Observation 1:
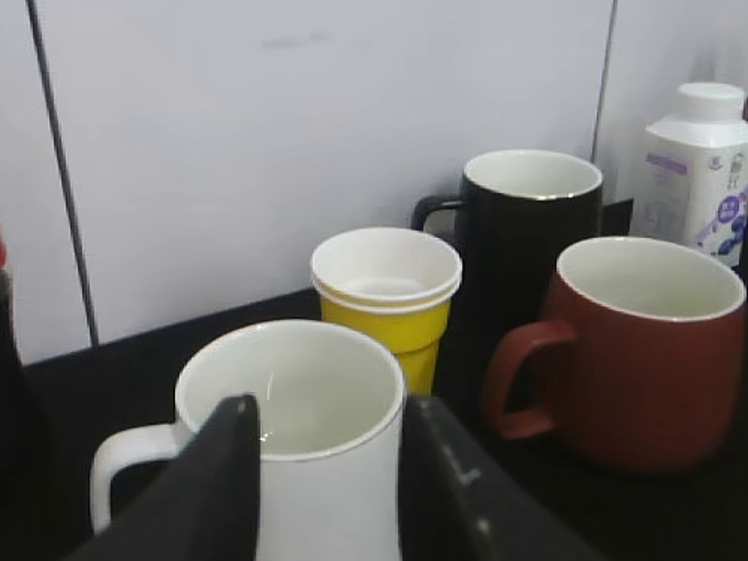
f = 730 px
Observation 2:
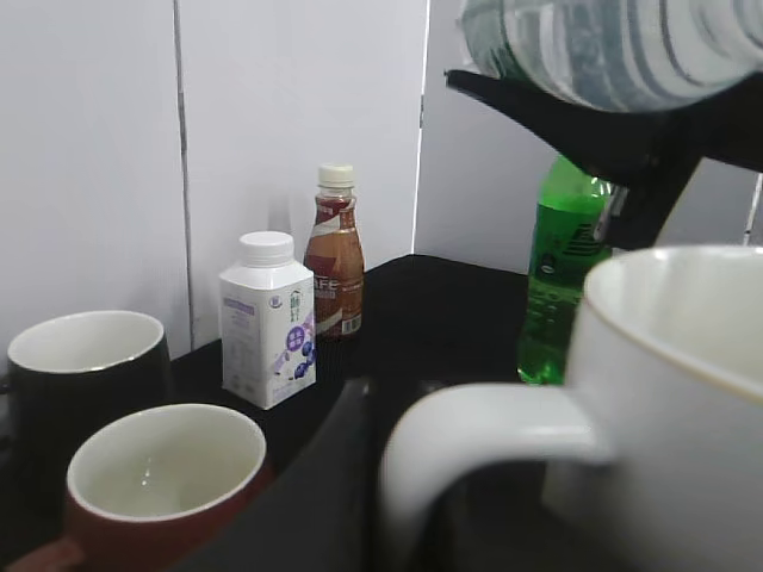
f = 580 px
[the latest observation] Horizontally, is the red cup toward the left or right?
left
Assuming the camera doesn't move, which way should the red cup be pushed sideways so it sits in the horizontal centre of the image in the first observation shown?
left
